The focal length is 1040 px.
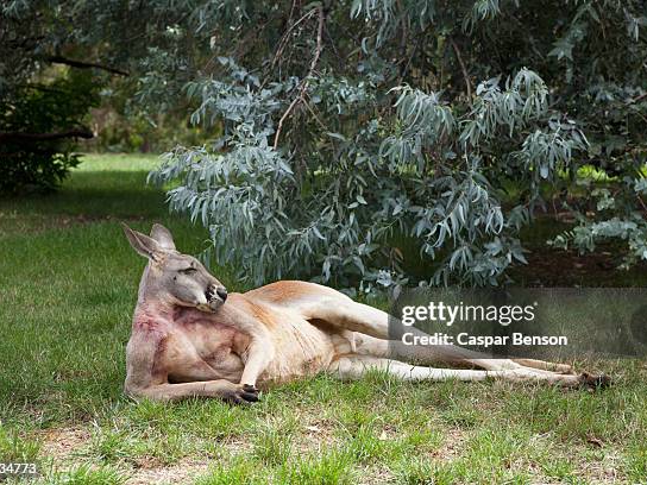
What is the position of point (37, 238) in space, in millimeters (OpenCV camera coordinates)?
(-3066, -45, 11176)

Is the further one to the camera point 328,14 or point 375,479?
point 328,14

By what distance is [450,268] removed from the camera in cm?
761

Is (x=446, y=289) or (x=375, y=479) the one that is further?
(x=446, y=289)

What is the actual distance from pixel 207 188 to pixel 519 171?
2.44 metres

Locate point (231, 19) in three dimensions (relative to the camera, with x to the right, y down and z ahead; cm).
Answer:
(-75, -181, 848)

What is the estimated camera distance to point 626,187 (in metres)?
7.67

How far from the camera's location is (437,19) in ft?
25.3

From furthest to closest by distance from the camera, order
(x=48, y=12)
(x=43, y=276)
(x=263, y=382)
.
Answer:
(x=48, y=12) > (x=43, y=276) > (x=263, y=382)

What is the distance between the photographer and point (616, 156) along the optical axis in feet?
26.5

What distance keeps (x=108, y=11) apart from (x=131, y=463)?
8.52 metres

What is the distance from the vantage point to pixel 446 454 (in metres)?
4.54

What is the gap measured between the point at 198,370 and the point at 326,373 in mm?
858

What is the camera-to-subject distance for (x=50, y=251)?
10.4 meters

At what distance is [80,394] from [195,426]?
3.22ft

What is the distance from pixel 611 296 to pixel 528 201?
104 cm

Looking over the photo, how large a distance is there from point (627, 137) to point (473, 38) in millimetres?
1412

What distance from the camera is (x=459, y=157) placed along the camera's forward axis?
7.84m

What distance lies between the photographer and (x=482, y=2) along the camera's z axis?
665 cm

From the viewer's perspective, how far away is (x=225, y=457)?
176 inches

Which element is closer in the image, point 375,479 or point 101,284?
point 375,479

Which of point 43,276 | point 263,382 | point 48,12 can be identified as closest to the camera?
point 263,382

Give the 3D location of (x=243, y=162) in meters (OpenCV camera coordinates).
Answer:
(-0.55, -0.55, 7.12)
